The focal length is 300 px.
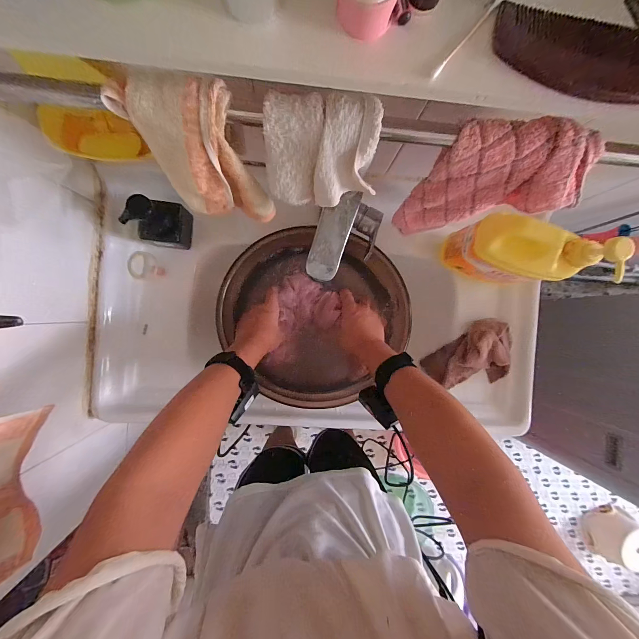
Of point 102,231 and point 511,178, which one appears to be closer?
point 511,178

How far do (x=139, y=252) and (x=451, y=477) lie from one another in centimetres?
59.1

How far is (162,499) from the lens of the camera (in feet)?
0.897

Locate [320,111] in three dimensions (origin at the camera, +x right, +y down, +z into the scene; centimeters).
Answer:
(0.1, -17.5, 25.2)

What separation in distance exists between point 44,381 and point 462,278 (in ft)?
2.329

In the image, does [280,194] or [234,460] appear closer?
[280,194]

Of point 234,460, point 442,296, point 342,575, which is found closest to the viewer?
point 342,575

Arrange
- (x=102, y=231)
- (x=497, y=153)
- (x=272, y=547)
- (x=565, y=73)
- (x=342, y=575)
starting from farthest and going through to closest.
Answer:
(x=102, y=231), (x=272, y=547), (x=342, y=575), (x=497, y=153), (x=565, y=73)

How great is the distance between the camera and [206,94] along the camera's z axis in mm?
241

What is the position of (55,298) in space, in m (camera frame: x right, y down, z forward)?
(-0.386, -0.030, 0.437)

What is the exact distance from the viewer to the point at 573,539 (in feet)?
4.152

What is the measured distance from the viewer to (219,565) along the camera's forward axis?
1.411 feet

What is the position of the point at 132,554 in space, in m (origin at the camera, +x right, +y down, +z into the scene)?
(-0.132, 0.167, 0.212)

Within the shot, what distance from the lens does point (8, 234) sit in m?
0.360

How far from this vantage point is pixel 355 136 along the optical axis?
0.262 m

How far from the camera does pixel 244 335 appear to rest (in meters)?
0.489

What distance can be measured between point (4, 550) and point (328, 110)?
498mm

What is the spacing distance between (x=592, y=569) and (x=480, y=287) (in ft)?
5.100

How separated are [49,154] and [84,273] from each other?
0.562 ft

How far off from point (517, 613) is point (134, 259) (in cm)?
65.6

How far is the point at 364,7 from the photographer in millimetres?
186

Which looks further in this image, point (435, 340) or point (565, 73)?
point (435, 340)

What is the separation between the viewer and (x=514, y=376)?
57.2 cm
